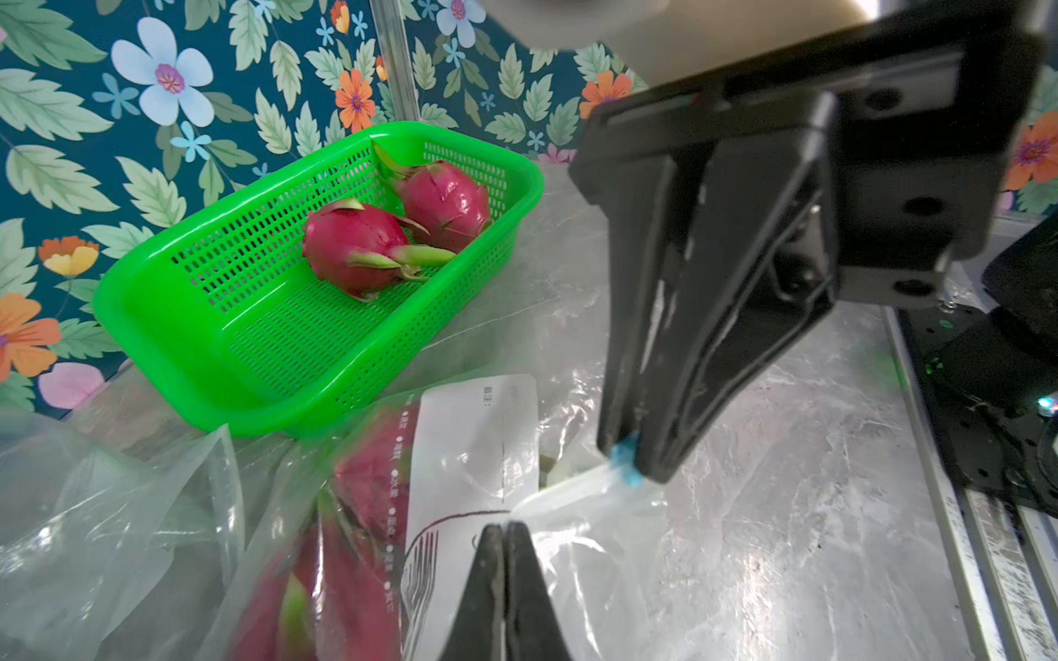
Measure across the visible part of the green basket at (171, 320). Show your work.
Real size ≈ 37.5 cm
Edge pixels: (150, 381), (537, 167)
Size in pixels = √((537 − 150)² + (381 − 167)²) = 442 px
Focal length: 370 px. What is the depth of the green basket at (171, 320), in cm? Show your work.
Depth = focal length × real size / size in pixels = 370 × 37.5 / 442 = 31.4 cm
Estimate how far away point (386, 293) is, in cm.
43.5
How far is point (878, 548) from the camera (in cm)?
26.3
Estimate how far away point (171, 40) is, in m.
0.371
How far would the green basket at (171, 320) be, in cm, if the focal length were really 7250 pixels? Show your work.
Depth = focal length × real size / size in pixels = 7250 × 37.5 / 442 = 615.1 cm
